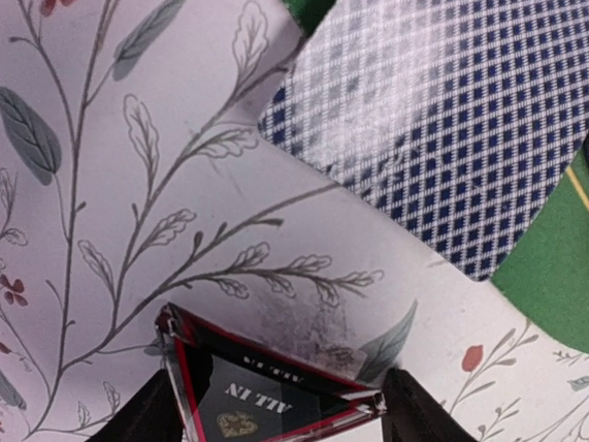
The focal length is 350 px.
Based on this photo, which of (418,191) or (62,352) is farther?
(62,352)

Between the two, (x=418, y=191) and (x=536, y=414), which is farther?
(x=536, y=414)

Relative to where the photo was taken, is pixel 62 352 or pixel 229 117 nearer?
pixel 229 117

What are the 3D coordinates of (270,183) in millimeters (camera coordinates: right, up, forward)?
(-5, 8, 74)

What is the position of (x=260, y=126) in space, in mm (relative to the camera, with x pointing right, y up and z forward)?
(-6, 17, 61)

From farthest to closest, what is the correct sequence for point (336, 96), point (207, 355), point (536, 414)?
point (536, 414), point (207, 355), point (336, 96)

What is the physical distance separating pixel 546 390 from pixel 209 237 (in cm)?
13.8

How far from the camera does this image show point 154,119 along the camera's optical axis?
68mm

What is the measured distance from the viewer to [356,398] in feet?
0.298

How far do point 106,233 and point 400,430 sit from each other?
0.092m

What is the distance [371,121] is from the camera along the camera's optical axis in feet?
0.210

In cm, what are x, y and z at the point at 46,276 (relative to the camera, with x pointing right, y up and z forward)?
(-6.9, -1.6, 8.1)

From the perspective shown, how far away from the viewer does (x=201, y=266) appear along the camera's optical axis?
0.263 ft

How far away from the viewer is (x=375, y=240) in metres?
0.079

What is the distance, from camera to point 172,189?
0.074 metres

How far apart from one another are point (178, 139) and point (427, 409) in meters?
0.082

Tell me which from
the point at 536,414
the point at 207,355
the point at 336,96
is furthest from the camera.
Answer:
the point at 536,414

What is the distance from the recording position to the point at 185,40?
0.205ft

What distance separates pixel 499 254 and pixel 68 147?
0.101 m

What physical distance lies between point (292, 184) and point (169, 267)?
36 millimetres

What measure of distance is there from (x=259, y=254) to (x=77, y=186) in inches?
1.84

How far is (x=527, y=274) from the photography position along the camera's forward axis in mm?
82

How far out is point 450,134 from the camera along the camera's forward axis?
65mm
